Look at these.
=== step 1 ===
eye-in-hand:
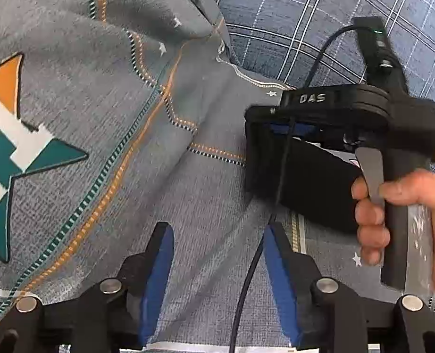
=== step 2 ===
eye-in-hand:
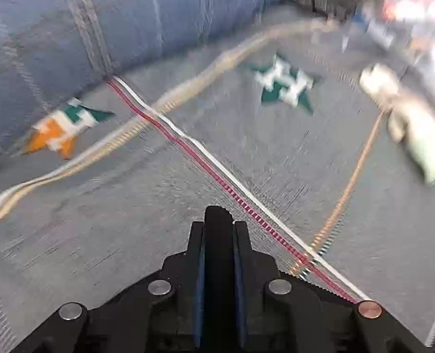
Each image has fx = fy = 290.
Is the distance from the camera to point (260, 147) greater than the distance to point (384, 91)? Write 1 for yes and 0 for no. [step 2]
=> 0
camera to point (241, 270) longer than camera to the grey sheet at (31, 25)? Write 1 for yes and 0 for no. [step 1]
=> 1
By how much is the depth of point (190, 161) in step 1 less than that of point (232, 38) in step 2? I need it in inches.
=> 4.5 in
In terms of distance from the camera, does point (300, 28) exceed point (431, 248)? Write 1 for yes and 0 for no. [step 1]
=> 1
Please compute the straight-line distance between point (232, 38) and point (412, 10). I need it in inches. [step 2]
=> 13.9 in
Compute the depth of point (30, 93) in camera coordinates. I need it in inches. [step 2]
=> 9.4 in
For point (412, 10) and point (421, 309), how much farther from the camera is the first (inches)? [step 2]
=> 6.4 in
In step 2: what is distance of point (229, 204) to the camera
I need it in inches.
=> 9.7 in
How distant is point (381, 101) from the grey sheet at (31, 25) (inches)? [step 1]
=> 8.0 in
